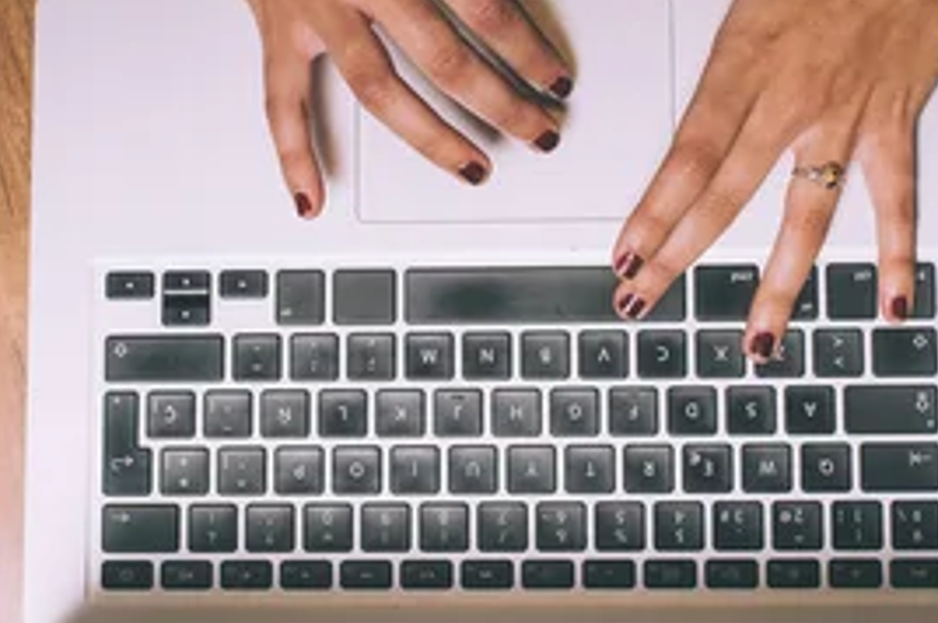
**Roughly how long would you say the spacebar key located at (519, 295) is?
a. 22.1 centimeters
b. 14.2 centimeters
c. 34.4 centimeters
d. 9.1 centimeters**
d.

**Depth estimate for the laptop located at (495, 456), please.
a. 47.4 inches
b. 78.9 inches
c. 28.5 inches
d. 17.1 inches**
c.

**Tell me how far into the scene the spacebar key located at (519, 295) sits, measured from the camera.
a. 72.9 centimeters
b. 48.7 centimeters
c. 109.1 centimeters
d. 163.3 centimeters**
a.

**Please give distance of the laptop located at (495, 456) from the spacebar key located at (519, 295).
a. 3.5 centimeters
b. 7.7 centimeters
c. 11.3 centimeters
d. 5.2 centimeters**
d.

